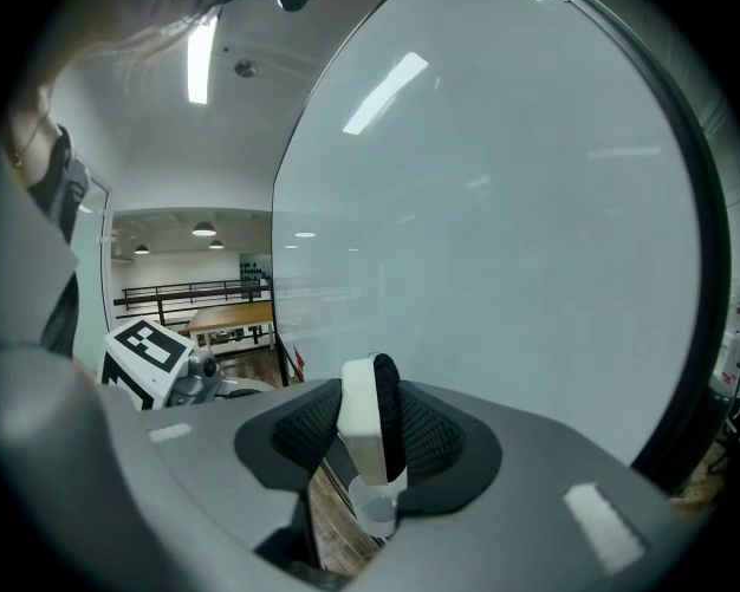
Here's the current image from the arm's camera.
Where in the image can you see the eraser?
x=357, y=442
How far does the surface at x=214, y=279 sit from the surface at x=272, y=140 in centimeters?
444.2 cm.
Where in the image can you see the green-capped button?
I can't answer that: there isn't a green-capped button in the photo.
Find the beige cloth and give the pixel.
I can't answer that: there isn't a beige cloth in the photo.
